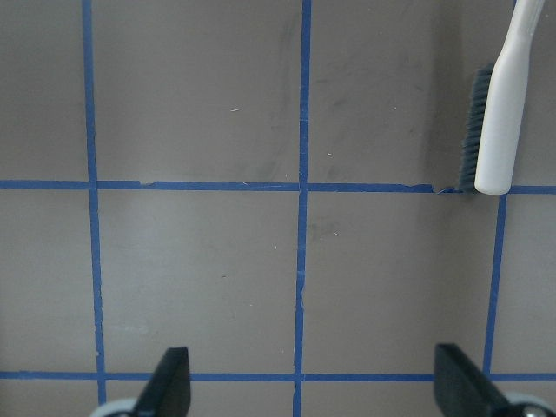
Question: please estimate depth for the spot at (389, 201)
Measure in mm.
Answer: 477 millimetres

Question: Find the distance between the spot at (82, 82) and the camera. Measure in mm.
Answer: 453 millimetres

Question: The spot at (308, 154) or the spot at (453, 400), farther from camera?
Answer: the spot at (308, 154)

